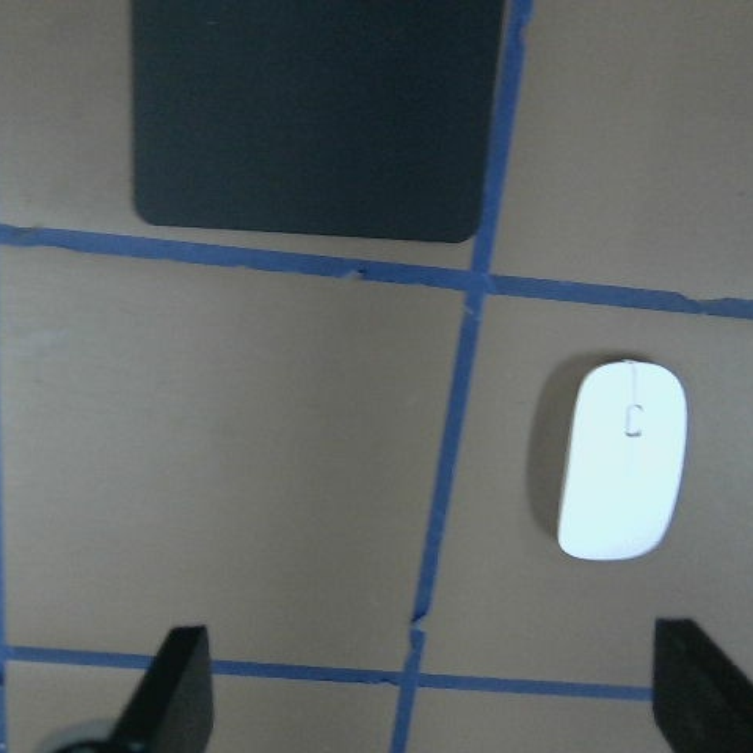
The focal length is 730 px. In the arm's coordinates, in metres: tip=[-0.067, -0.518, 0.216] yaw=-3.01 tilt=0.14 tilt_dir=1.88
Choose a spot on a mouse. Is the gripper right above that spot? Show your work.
Mouse: pixel (623, 474)
Going straight down, the gripper lands at: (385, 383)
Offset right in the image ≈ 0.119 m
Offset up in the image ≈ -0.046 m
Image right, in the arm's axes = (cos(yaw), sin(yaw)) = (cos(-3.01), sin(-3.01)) = (-0.991, -0.131)
Image up, in the arm's axes = (-sin(yaw), cos(yaw)) = (0.131, -0.991)
Move = offset right · image right + offset up · image up = 0.119 · (-0.991, -0.131) + (-0.046) · (0.131, -0.991) = (-0.124, 0.030) m
Target = tip + move = (-0.067, -0.518) + (-0.124, 0.030) = (-0.191, -0.488) m
Distance to move = √((-0.124)² + 0.030²) = 0.128 m
Lined up (within 0.02 m)? 0.128 ≥ 0.02, so no
